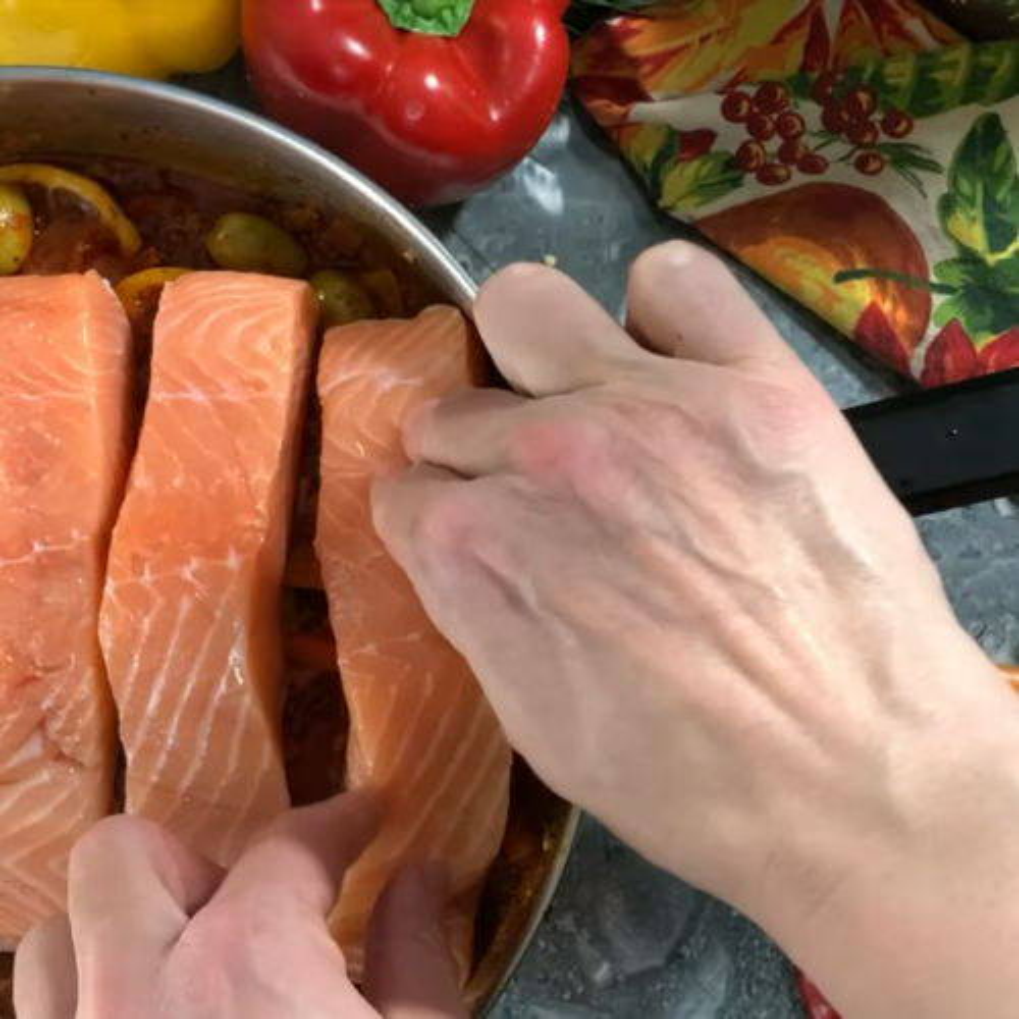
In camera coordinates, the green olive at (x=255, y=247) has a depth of 52.6 cm.
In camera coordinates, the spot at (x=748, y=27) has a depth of 57.1 cm.
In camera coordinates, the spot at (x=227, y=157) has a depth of 51.5 cm.
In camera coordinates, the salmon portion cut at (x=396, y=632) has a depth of 47.7 cm.
